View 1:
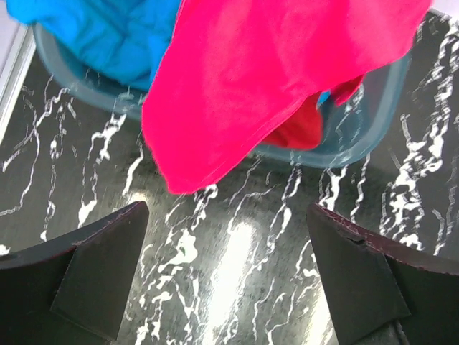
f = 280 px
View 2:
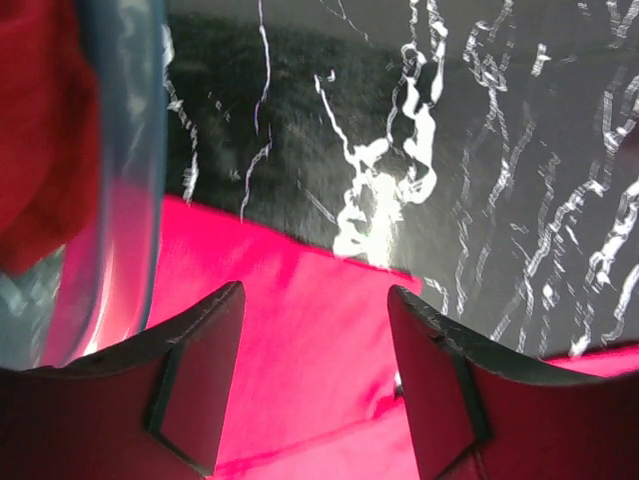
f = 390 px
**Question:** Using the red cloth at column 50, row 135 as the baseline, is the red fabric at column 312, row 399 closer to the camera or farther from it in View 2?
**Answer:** farther

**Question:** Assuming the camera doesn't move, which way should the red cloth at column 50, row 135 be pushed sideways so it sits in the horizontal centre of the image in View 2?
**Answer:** right

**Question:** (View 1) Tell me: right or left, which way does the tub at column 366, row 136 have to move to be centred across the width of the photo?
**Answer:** left

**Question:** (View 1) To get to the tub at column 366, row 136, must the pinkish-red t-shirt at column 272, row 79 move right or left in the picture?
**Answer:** right

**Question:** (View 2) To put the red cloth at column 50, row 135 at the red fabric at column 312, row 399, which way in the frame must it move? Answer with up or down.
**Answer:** down

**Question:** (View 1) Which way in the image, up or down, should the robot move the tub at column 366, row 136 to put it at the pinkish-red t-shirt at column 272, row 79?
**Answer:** up

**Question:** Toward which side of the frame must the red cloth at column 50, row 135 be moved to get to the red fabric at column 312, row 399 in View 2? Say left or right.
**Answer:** right

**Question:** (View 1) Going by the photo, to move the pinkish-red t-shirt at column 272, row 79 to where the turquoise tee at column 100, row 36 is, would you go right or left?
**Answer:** left

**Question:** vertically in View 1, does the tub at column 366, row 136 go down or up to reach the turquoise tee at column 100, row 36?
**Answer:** up

